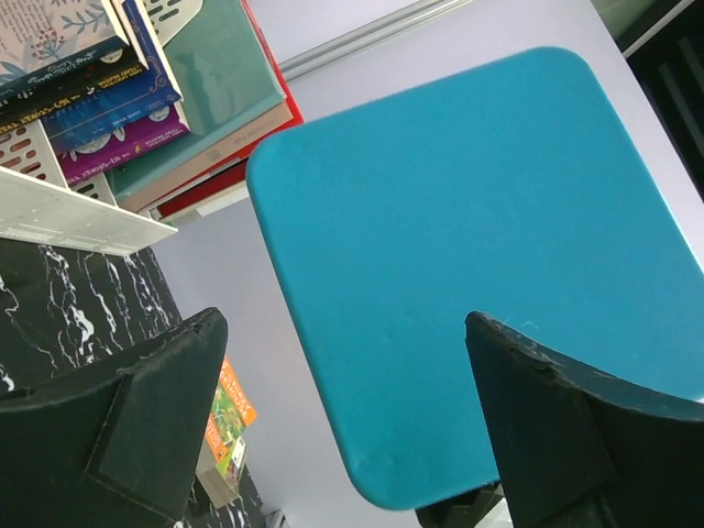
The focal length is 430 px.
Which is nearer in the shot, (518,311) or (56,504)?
(56,504)

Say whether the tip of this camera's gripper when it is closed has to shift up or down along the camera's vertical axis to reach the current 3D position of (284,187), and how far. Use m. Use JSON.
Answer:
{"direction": "up", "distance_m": 0.056}

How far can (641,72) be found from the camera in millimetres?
2132

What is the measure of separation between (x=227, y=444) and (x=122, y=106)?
1.395 feet

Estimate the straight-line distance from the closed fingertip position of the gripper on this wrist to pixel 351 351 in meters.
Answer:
0.034

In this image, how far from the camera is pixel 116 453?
0.258ft

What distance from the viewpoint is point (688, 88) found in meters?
1.930

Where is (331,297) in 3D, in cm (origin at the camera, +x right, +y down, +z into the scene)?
(-0.9, 1.3, 18.5)

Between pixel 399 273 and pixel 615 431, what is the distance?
0.401ft

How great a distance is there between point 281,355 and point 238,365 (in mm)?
79

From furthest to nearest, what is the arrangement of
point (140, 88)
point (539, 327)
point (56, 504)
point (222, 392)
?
point (222, 392) → point (140, 88) → point (539, 327) → point (56, 504)

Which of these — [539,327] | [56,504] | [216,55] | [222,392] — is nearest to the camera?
[56,504]

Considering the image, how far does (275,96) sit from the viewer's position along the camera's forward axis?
0.451m

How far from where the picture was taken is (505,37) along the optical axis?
0.810 m

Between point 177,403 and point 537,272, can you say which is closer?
point 177,403

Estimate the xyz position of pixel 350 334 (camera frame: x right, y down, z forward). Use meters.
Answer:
(-0.001, 0.028, 0.181)

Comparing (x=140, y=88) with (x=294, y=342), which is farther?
(x=294, y=342)

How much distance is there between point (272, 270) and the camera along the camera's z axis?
2.554 ft

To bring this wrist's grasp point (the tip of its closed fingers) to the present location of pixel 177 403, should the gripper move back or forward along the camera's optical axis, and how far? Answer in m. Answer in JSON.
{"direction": "back", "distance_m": 0.042}

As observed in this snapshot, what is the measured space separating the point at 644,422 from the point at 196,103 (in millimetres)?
497

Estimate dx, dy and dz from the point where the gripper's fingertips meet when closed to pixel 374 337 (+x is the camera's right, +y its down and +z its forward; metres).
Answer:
(0.011, 0.010, 0.032)

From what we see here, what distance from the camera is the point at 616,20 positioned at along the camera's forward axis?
1.959 m

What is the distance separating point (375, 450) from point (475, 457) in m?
0.040

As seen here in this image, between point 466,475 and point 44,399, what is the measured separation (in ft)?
0.492

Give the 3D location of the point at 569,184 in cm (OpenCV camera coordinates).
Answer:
(9.7, -3.8, 19.1)

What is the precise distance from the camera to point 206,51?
1.560 feet

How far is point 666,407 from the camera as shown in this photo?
71mm
